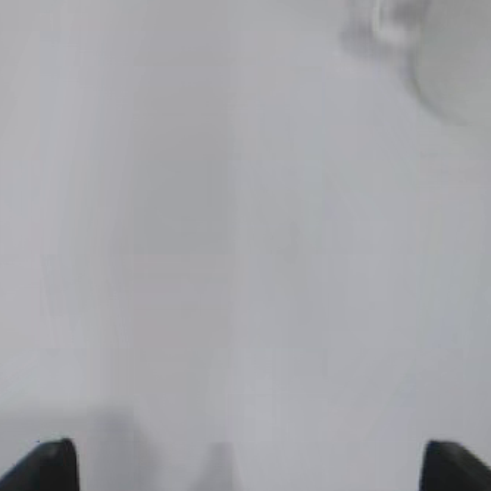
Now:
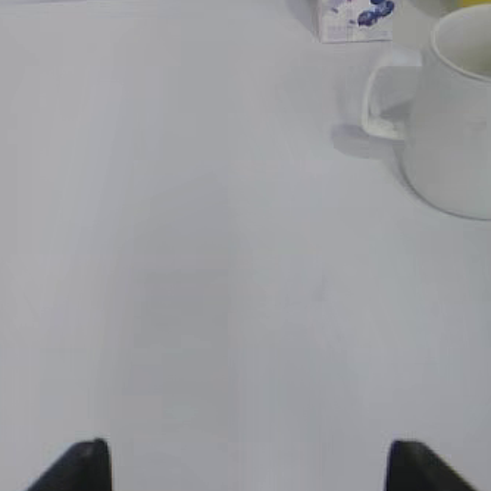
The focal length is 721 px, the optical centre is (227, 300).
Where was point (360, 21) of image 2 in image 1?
out of view
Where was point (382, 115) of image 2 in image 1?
[396, 14]
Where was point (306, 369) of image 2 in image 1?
[306, 295]
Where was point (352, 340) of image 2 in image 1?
[353, 265]
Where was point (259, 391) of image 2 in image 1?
[259, 317]
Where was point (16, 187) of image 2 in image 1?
[8, 90]
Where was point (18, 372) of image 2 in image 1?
[19, 294]
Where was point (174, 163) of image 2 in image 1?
[173, 65]
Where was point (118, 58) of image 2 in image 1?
out of view
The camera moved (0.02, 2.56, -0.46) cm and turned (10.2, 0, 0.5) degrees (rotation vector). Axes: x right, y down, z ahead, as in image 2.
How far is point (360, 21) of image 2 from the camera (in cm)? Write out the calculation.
Match in image 1: out of view, so can't triangulate
Estimated depth ≈ 53.6 cm
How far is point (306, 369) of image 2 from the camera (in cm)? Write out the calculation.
Match in image 1: (306, 295)
Lens distortion: small
With the camera's turn undone = (306, 295) rotated by (-10.2, 0, -0.5) degrees = (308, 424)
Disparity in y = 424 - 369 = 55 px
Pixels from centre = 424 - 300 = 124 px
Depth = (focal length · move down - pixels from centre · move ahead) / disparity = (721 · 2.56 - 124 · (-0.46)) / 55 = (1845.76 - (-57.04)) / 55 = 1902.8 / 55 = 34.6 cm
